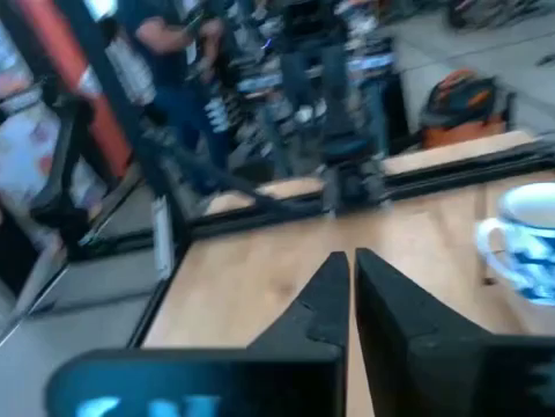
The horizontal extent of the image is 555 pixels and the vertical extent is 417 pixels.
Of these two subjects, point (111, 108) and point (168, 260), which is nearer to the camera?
point (111, 108)

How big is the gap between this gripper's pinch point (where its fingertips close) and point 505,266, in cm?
35.8

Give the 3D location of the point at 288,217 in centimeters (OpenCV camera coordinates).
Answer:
(2.3, 1.7, 74.5)

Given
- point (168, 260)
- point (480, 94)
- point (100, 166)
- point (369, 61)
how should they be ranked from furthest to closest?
point (100, 166) → point (480, 94) → point (168, 260) → point (369, 61)

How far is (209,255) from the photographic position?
2.400 feet

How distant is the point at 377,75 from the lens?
426mm

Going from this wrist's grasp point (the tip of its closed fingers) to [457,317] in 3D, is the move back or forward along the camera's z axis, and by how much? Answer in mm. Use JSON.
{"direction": "back", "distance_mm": 43}

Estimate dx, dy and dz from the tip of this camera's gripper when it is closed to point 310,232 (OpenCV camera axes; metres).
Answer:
(0.043, 0.026, 0.592)

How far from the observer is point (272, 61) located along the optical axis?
0.422 metres

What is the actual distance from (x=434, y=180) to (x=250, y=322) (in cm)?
43.3

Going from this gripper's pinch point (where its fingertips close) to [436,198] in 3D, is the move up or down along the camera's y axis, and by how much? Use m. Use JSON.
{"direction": "up", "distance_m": 0.037}

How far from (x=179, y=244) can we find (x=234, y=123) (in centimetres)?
143.3

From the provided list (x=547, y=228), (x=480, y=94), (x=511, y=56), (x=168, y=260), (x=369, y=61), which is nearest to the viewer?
(x=547, y=228)

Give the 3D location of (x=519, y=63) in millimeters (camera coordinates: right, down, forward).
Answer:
(2696, -1617, 3931)

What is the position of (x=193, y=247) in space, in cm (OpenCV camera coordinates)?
(-16.7, 7.8, 77.6)

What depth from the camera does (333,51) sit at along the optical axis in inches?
15.58

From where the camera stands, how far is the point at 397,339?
0.067m

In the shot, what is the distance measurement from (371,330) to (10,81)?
3.340 m

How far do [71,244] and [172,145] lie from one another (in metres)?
0.343

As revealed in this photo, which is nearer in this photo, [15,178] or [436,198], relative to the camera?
[436,198]

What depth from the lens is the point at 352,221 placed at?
686mm

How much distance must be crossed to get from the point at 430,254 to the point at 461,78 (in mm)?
1940

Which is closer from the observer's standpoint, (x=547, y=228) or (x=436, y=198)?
(x=547, y=228)

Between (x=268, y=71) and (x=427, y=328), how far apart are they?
40.2 centimetres

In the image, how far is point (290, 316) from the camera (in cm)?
6.7

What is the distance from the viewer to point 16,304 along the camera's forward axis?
2572 millimetres

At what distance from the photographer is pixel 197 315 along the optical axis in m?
0.592
